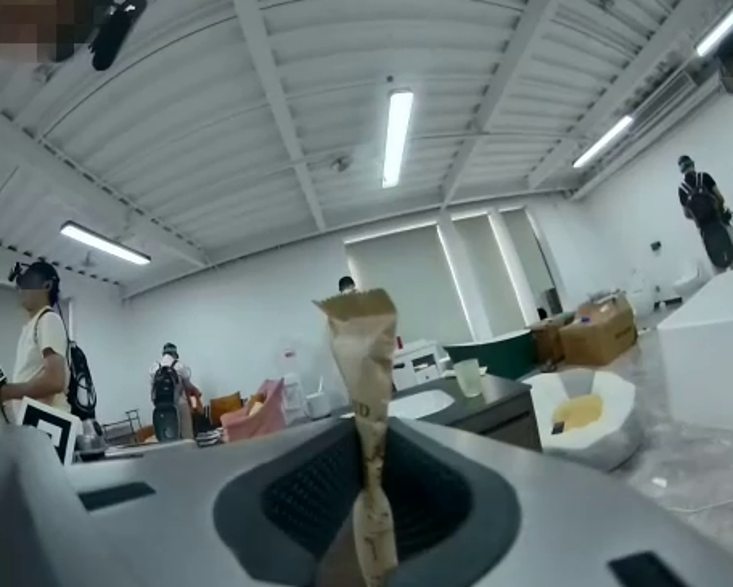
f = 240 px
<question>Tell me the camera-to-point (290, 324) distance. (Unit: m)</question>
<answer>3.21</answer>
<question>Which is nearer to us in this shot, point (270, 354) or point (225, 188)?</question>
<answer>point (225, 188)</answer>
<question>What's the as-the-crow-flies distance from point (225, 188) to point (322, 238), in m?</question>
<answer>1.52</answer>
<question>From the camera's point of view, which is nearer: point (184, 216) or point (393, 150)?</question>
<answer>point (393, 150)</answer>
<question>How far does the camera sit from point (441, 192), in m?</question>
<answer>3.40</answer>
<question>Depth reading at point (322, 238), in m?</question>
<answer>3.49</answer>
